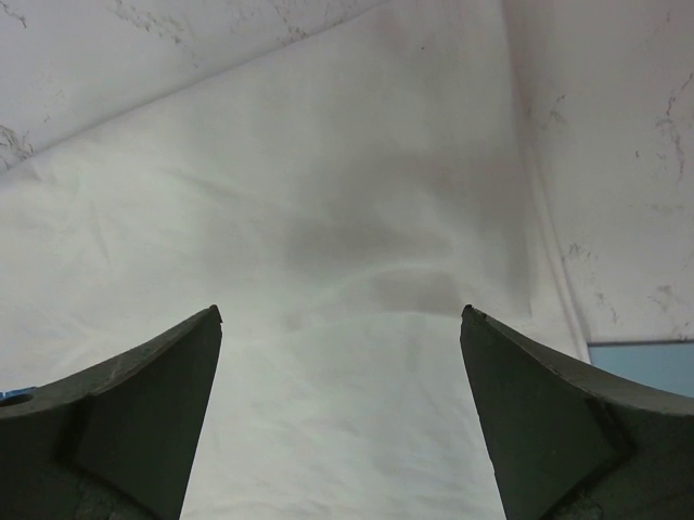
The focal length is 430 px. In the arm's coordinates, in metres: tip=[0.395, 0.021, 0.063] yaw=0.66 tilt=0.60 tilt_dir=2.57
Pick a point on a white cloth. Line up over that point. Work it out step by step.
White cloth: at (331, 192)
Spot straight below the gripper: (364, 274)
Error right in the image ~ -0.014 m
Error up in the image ~ 0.037 m
Image right, in the arm's axes = (cos(yaw), sin(yaw)) = (cos(0.66), sin(0.66)) = (0.790, 0.613)
Image up, in the arm's axes = (-sin(yaw), cos(yaw)) = (-0.613, 0.790)
Move = error right * image right + error up * image up = -0.014 * (0.790, 0.613) + 0.037 * (-0.613, 0.790) = (-0.034, 0.021) m
Target = tip + move = (0.395, 0.021) + (-0.034, 0.021) = (0.361, 0.042) m
Length of the move = sqrt((-0.034)**2 + 0.021**2) = 0.040 m
Lined up to begin with (within 0.02 m)? 0.040 >= 0.02, so no
